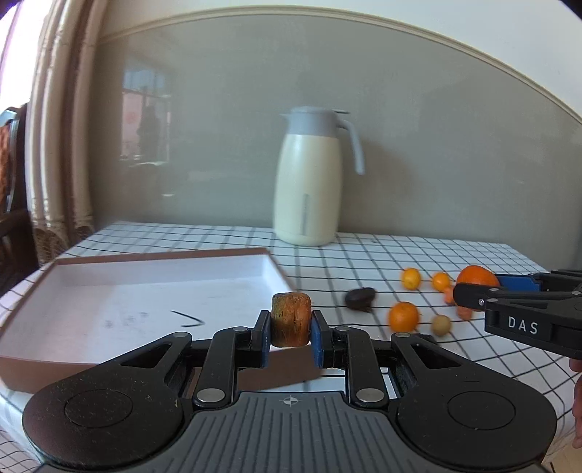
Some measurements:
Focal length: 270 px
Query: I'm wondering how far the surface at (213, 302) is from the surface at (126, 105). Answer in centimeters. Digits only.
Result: 59.4
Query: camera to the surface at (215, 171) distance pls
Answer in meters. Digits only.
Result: 0.612
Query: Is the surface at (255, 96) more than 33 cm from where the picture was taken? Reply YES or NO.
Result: YES
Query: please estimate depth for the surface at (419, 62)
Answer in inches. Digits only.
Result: 20.0
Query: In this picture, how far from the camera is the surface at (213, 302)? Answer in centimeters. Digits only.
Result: 32.9
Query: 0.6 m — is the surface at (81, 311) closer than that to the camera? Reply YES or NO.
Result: YES
